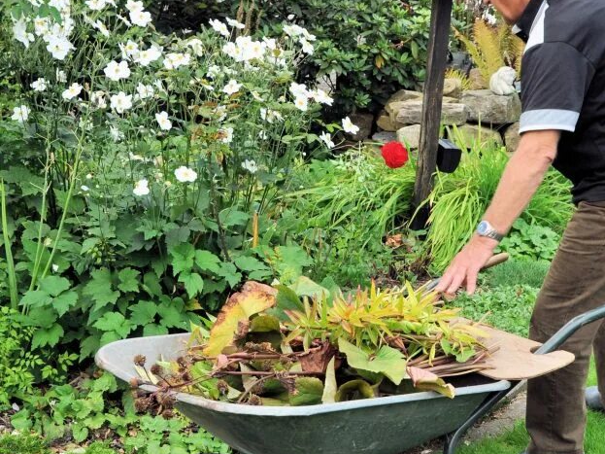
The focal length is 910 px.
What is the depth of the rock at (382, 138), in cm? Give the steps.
Endpoints: (371, 136), (396, 139)
Actual size ≈ 18.0 cm
Size in the image = sqrt((396 - 371)^2 + (139 - 136)^2) = 25 px
Depth = focal length * actual size / size in the image = 910 * 18.0 / 25 = 655.2 cm
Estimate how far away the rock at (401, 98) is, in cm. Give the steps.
Endpoints: (385, 104), (422, 94)
Actual size ≈ 28.7 cm
Size in the image = sqrt((422 - 385)^2 + (104 - 94)^2) = 38 px
Depth = focal length * actual size / size in the image = 910 * 28.7 / 38 = 687.3 cm
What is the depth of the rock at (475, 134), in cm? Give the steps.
Endpoints: (448, 137), (499, 132)
Actual size ≈ 36.5 cm
Size in the image = sqrt((499 - 448)^2 + (137 - 132)^2) = 51 px
Depth = focal length * actual size / size in the image = 910 * 36.5 / 51 = 651.3 cm
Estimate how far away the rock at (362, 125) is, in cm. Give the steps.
Endpoints: (361, 111), (361, 141)
Actual size ≈ 21.8 cm
Size in the image = 141 - 111 = 30 px
Depth = focal length * actual size / size in the image = 910 * 21.8 / 30 = 661.3 cm
